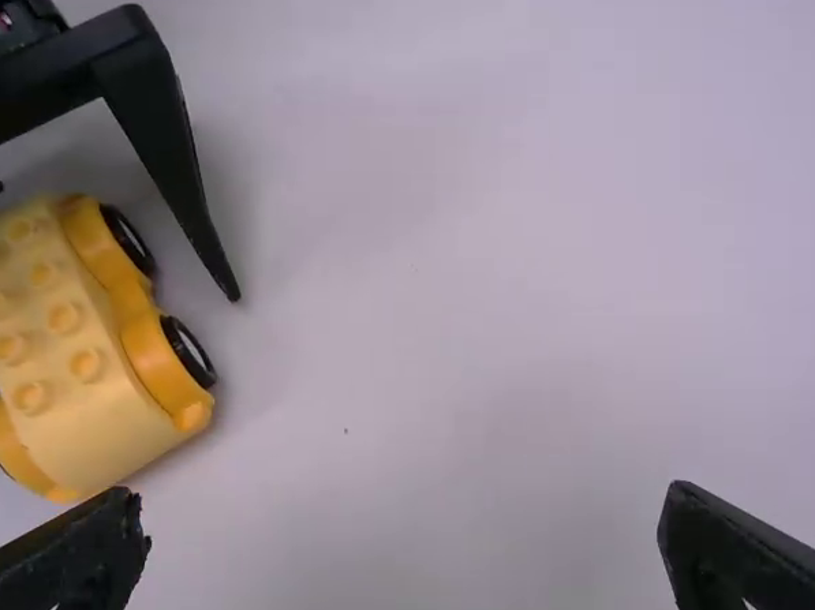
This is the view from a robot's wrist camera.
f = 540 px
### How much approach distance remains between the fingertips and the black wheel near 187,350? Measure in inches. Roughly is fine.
3

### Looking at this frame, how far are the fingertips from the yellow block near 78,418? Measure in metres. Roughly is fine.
0.10

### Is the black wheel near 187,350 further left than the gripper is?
Yes

